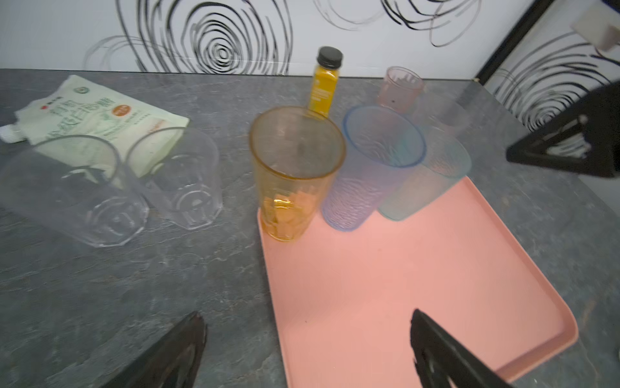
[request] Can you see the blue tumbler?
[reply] yep
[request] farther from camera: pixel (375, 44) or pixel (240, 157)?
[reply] pixel (375, 44)
